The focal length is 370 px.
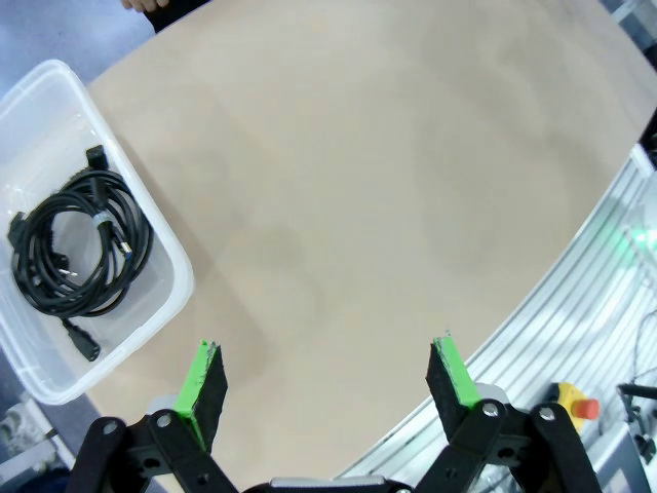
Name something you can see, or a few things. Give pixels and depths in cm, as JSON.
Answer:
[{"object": "coil", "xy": [74, 240], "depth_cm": 37.0}, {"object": "red button", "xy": [583, 408], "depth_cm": 47.9}]

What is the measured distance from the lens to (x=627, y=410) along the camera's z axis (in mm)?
530

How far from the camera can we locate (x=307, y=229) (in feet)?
1.350

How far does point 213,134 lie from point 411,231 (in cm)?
26.2

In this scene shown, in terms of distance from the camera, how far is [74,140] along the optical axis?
1.266ft

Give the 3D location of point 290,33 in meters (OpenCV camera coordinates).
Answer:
(-0.051, -0.297, 0.443)

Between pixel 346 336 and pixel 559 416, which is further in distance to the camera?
pixel 346 336

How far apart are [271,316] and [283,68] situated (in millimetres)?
308

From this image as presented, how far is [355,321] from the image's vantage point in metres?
0.403

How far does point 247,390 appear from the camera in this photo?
0.383 m

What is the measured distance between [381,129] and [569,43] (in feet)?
1.469

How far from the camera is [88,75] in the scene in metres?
1.320

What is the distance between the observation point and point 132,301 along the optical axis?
0.374m

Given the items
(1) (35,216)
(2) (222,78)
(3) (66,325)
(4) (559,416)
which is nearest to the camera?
(4) (559,416)

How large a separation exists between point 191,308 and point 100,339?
119 millimetres

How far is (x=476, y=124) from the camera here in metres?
0.450

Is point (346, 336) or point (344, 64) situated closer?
point (346, 336)

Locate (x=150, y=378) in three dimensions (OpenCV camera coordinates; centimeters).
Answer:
(-20.1, 14.3, 37.3)
